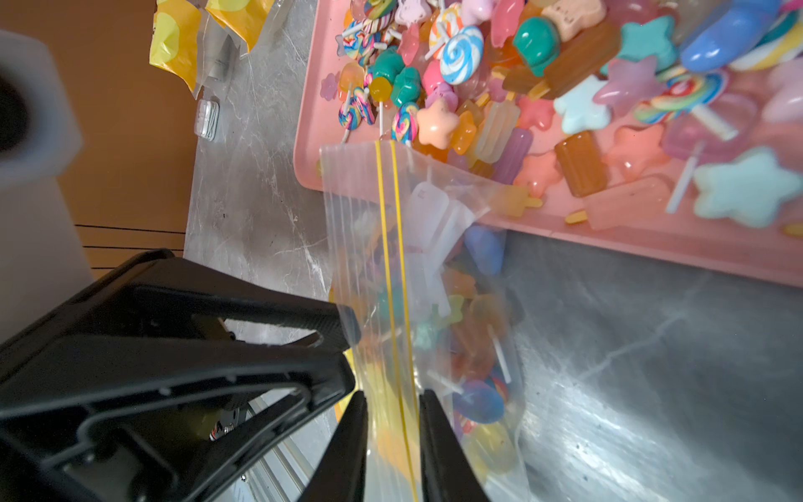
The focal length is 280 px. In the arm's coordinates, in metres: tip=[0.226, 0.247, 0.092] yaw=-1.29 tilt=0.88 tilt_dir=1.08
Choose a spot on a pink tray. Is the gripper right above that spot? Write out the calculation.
Pink tray: pixel (715, 244)
Spot straight below the gripper: (395, 404)
Gap right in the picture ≈ 0.086 m
Gap up in the picture ≈ 0.052 m
Picture right, in the arm's axes = (cos(yaw), sin(yaw)) = (cos(-1.29), sin(-1.29)) = (0.277, -0.961)
Picture up, in the arm's axes = (-sin(yaw), cos(yaw)) = (0.961, 0.277)
Move = gap right × picture right + gap up × picture up = 0.086 × (0.277, -0.961) + 0.052 × (0.961, 0.277) = (0.074, -0.068) m
Goal = tip + move = (0.226, 0.247) + (0.074, -0.068) = (0.300, 0.179) m
Length of the move = √(0.074² + (-0.068)²) = 0.100 m
Lined up (within 0.02 m)? 0.100 ≥ 0.02, so no
